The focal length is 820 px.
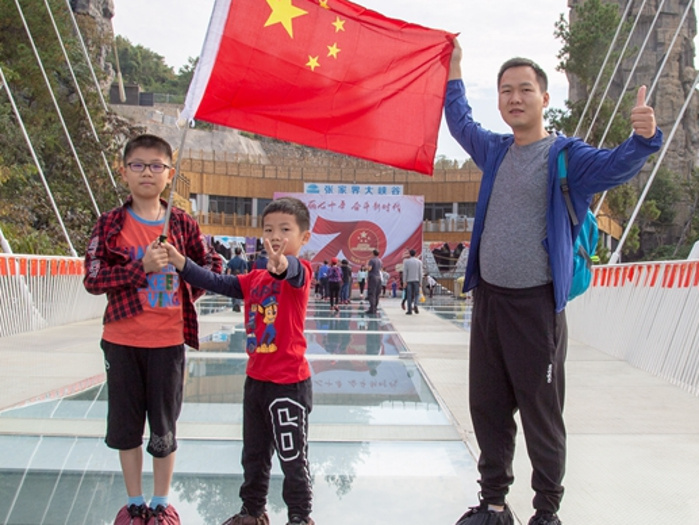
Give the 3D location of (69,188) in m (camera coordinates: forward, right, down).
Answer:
(21.34, -7.16, -1.88)

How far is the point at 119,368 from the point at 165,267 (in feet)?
1.31

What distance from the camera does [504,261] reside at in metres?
2.91

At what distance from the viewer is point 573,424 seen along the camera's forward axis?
16.5ft

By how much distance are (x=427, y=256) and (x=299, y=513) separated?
28.4 metres

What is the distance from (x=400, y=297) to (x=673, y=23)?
30.1 meters

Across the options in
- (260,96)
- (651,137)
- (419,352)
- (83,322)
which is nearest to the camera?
(651,137)

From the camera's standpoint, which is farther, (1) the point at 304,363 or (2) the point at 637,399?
(2) the point at 637,399

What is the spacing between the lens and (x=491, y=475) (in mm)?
2970

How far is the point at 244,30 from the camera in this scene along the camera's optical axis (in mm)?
3578

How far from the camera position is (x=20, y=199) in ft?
64.8

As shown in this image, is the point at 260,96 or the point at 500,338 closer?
the point at 500,338

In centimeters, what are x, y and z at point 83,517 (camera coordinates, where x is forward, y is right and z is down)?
(311, -100, 96)

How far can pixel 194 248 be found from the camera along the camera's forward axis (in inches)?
126

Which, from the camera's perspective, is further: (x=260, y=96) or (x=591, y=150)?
(x=260, y=96)

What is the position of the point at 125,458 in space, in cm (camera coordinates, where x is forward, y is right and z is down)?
(295, -80, 70)

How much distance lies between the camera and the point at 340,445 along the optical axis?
14.1 feet

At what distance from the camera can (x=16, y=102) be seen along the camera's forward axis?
23.1 m

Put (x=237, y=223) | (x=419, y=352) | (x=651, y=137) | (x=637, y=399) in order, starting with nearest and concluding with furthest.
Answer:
(x=651, y=137)
(x=637, y=399)
(x=419, y=352)
(x=237, y=223)

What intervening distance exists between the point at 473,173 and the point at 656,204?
9140mm

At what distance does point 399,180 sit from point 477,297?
132ft

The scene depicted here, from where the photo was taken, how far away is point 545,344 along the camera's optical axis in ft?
9.24

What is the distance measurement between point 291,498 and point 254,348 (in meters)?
0.55
